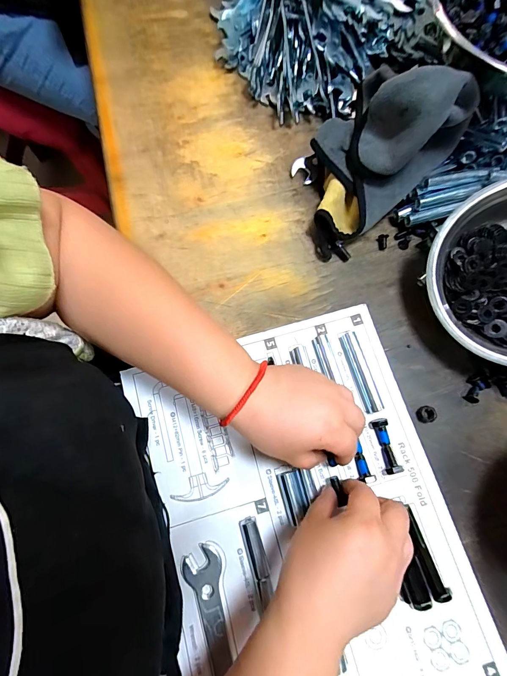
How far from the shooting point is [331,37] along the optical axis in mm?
433

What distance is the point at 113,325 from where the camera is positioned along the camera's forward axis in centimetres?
26.9

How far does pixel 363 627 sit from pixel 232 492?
147mm

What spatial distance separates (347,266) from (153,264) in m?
0.233

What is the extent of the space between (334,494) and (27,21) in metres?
0.915

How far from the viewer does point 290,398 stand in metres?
0.264

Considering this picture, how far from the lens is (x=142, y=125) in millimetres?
453

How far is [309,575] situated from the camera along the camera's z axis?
234mm

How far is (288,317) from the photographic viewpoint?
386mm

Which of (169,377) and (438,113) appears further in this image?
(438,113)

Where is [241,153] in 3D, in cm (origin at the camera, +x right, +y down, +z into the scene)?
(-1.6, -24.8, 44.6)

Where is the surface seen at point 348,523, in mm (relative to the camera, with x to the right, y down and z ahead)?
(71, 139, 249)

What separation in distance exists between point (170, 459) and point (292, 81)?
0.515 meters

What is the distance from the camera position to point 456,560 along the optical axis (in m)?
0.324

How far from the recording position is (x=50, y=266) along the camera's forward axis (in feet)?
0.751

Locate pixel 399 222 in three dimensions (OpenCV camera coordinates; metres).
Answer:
(0.182, -0.144, 0.415)

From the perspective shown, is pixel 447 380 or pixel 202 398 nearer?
pixel 202 398

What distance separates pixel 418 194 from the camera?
15.92 inches

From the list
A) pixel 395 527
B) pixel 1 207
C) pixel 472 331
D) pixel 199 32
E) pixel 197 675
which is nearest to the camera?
pixel 1 207

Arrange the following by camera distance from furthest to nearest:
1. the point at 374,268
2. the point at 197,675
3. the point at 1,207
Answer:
the point at 374,268 → the point at 197,675 → the point at 1,207

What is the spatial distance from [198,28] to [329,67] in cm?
23.0

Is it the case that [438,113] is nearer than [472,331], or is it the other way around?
[438,113]

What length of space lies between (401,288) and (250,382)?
0.244 m
